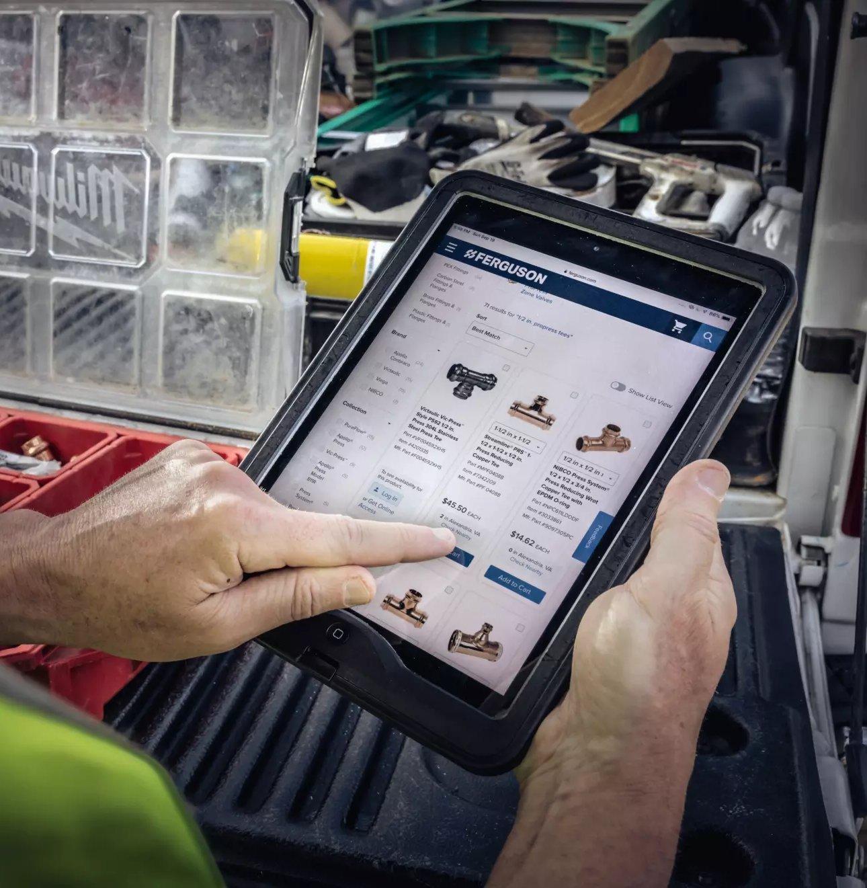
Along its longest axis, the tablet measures 228 millimetres.
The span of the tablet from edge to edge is 151 millimetres.
